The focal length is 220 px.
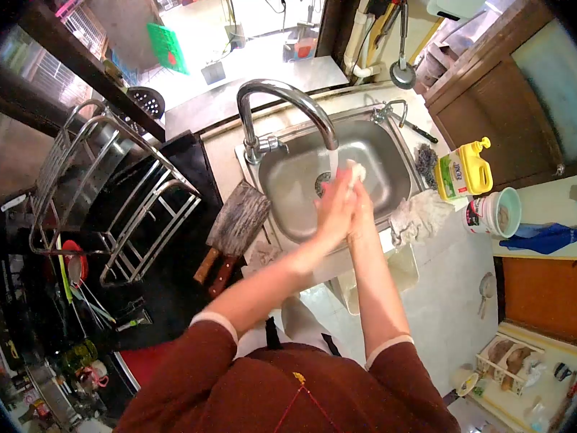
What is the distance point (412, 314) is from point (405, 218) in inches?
47.99

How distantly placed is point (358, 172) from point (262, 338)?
1.544ft

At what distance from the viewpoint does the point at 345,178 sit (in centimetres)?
41.6

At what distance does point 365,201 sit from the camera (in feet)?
1.304

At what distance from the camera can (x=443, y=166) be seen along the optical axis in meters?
0.564

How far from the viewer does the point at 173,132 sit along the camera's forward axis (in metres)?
0.631

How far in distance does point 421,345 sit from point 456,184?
158.0cm

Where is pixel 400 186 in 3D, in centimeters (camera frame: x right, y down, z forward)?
(39.8, -11.0, 71.9)

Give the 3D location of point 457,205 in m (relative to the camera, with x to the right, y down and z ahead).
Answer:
(0.589, -0.046, 0.609)

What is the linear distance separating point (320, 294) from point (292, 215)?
2.572ft

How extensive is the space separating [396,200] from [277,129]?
0.467 metres

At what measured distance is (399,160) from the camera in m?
0.720

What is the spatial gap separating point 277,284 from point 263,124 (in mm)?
487

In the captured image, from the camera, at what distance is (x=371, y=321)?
0.339 metres

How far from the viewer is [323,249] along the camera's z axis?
0.373 m

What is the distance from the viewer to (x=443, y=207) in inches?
23.69

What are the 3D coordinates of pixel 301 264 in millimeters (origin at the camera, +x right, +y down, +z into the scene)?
(22, 80, 366)

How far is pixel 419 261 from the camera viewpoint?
1378 millimetres
